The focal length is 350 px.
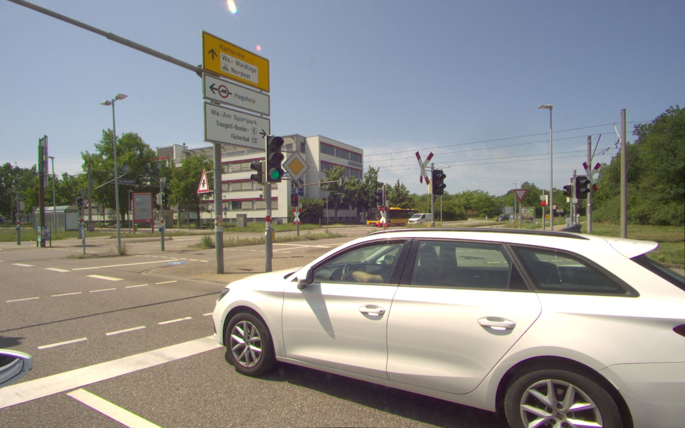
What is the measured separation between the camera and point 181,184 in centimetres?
5205

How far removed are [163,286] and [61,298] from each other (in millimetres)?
1908

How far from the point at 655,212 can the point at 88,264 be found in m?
43.9

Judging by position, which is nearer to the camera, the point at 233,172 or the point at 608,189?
the point at 608,189

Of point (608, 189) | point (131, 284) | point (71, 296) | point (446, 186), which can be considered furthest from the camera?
point (608, 189)

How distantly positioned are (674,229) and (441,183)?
25.5 metres

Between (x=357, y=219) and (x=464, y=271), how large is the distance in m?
68.9

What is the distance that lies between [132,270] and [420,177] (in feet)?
34.0

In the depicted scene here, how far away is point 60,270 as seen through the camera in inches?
441

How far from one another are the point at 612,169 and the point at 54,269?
54573 mm

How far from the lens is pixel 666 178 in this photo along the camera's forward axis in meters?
34.2

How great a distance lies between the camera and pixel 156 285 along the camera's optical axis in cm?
854

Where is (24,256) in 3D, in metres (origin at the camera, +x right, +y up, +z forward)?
(-14.41, -1.57, 15.84)

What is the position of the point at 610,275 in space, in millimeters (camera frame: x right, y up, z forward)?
(1707, -335, 2233)

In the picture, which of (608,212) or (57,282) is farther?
(608,212)

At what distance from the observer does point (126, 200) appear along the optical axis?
183 ft

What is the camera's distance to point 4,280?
9326 mm

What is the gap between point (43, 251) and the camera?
18.0 meters

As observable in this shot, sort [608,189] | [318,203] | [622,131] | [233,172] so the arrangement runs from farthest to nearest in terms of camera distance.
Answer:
[233,172], [318,203], [608,189], [622,131]

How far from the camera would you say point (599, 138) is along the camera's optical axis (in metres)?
24.4

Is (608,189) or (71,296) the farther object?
(608,189)

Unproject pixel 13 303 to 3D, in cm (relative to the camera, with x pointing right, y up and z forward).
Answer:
(-621, -150, 660)

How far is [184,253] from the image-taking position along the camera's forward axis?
17.0 m
